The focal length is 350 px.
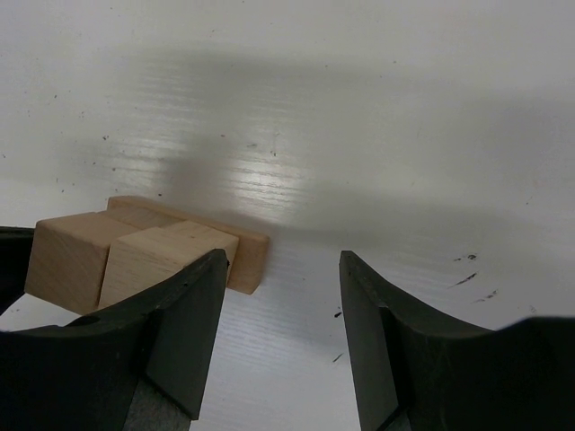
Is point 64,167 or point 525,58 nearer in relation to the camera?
point 525,58

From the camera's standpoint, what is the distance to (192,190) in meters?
0.20

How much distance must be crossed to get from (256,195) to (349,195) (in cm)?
4.9

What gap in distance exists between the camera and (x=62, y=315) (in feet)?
0.72

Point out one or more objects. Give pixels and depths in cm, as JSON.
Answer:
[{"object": "cubes", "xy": [135, 256], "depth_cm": 12.4}]

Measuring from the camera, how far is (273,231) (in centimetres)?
19.1

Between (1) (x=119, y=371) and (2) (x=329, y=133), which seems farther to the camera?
(2) (x=329, y=133)

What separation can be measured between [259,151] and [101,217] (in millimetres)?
82

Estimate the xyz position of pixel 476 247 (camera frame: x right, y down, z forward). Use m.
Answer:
(0.091, 0.017, 0.176)

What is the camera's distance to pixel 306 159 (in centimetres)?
18.4

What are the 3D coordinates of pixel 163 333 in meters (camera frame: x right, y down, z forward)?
(-0.031, 0.028, 0.082)

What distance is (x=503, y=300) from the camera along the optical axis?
177 millimetres

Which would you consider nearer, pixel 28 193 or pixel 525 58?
pixel 525 58

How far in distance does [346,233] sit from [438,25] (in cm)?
11.0

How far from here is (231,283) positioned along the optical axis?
0.18 meters

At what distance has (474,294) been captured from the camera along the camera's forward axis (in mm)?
178

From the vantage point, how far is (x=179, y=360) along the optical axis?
93 mm

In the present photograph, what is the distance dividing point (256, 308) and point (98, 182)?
11.8 centimetres
